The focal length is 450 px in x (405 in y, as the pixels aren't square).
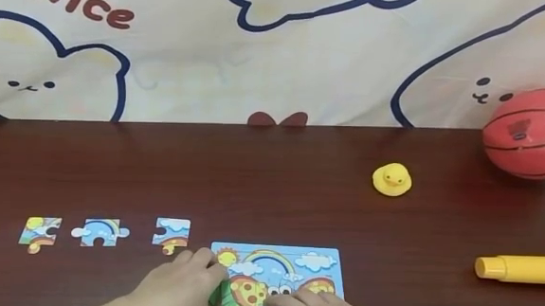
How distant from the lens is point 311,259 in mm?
518

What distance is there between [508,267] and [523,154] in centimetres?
15.6

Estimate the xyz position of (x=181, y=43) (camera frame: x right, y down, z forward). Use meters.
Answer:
(-0.113, -0.149, 0.567)

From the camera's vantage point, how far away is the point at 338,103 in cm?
66.4

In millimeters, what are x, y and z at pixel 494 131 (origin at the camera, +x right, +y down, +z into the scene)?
(273, -27, 622)

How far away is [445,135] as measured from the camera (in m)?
0.690

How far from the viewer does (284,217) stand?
56.2cm

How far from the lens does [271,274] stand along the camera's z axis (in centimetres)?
49.6

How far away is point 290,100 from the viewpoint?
26.00 inches

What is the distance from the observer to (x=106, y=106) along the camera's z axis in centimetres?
63.0

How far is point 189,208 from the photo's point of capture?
55.8 centimetres

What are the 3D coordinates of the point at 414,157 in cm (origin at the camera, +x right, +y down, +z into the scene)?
(19.0, 0.9, 65.6)

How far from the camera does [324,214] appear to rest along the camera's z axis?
1.883 feet

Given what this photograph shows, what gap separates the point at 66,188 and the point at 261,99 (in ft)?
0.994
